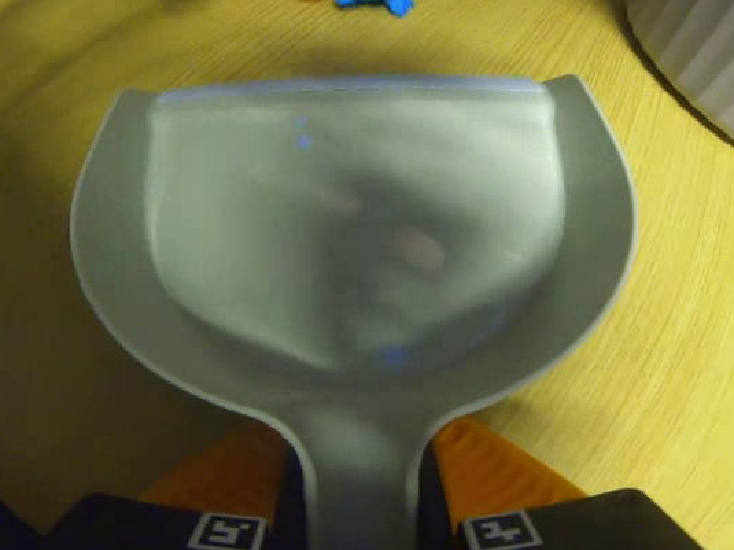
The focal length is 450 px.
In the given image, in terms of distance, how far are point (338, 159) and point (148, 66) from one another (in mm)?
139

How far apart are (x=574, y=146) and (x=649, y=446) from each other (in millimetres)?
145

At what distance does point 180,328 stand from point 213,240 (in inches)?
1.61

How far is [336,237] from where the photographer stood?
0.529 feet

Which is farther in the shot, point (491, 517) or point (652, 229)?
point (652, 229)

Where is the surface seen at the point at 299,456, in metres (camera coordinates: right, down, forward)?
(-0.017, 0.055, 0.107)

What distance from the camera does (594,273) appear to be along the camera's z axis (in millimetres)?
130

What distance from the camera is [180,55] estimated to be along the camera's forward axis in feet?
0.65

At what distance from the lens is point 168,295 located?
154 millimetres

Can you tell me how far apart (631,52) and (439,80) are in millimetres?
149

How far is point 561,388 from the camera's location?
151 millimetres

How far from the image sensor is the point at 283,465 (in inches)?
4.18

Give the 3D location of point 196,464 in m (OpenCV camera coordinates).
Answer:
(-0.045, 0.060, 0.103)

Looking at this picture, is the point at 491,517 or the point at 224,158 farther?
the point at 224,158

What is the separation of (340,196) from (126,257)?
0.09 metres

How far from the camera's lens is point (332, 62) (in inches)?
7.61

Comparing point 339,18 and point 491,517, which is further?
point 339,18

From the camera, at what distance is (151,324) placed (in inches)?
5.25

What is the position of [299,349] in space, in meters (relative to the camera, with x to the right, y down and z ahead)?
(-0.023, 0.030, 0.152)

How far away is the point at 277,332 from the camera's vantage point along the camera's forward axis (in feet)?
0.50

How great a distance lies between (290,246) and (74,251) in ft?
0.26
